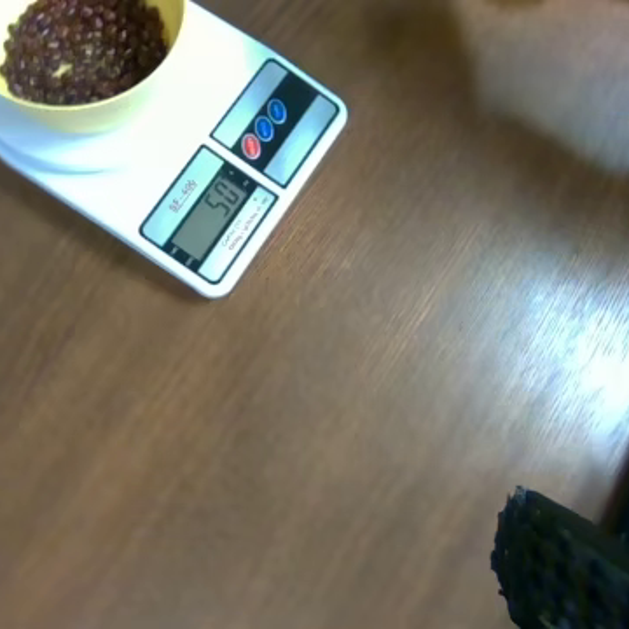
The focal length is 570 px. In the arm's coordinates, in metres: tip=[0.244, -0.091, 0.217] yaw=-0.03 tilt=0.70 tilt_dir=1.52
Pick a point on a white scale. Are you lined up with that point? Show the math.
White scale: pixel (186, 180)
Where the gripper would land, going straight down: (234, 472)
Gap right in the picture: about -0.030 m
Gap up in the picture: about 0.165 m
Picture right, in the arm's axes = (cos(yaw), sin(yaw)) = (cos(-0.03), sin(-0.03)) = (1.000, -0.030)
Picture up, in the arm's axes = (-sin(yaw), cos(yaw)) = (0.030, 1.000)
Move = gap right * picture right + gap up * picture up = -0.030 * (1.000, -0.030) + 0.165 * (0.030, 1.000) = (-0.025, 0.166) m
Goal = tip + move = (0.244, -0.091) + (-0.025, 0.166) = (0.219, 0.075) m
Length of the move = sqrt((-0.025)^2 + 0.166^2) = 0.168 m
Lined up (within 0.02 m)? 0.168 >= 0.02, so no
